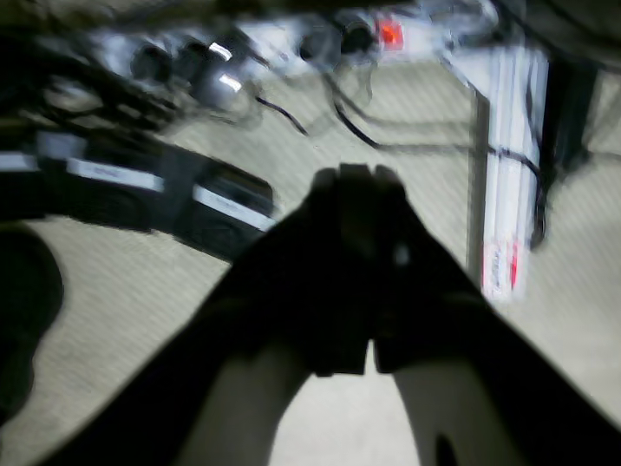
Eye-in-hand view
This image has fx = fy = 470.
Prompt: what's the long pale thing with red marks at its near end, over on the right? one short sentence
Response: it looks like a white post or rail, but it's too blurry to say exactly what it's for.

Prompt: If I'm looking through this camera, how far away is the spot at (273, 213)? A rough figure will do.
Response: Close to 61 cm.

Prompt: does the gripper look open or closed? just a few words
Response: it looks closed

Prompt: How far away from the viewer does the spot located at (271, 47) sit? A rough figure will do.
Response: 47 cm.

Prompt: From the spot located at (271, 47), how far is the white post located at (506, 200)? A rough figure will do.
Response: Approximately 34 cm.

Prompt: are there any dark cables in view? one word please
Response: yes

